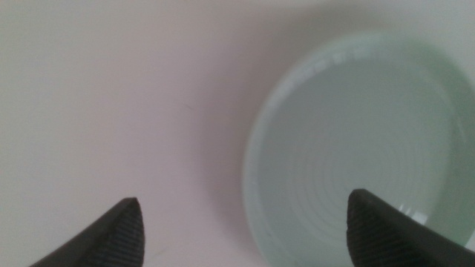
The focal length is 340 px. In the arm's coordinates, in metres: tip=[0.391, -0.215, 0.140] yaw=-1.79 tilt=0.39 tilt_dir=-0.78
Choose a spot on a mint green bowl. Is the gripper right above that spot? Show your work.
Mint green bowl: at (364, 141)
Where the gripper would land: (212, 171)
Error right in the image ≈ 0.108 m
Error up in the image ≈ 0.014 m
Image right, in the arm's axes = (cos(yaw), sin(yaw)) = (cos(-1.79), sin(-1.79)) = (-0.217, -0.976)
Image up, in the arm's axes = (-sin(yaw), cos(yaw)) = (0.976, -0.217)
Move = error right * image right + error up * image up = 0.108 * (-0.217, -0.976) + 0.014 * (0.976, -0.217) = (-0.010, -0.108) m
New position = tip + move = (0.391, -0.215) + (-0.010, -0.108) = (0.381, -0.323) m
Length of the move = sqrt((-0.010)^2 + (-0.108)^2) = 0.108 m
Lined up (within 0.02 m)? 0.108 >= 0.02, so no
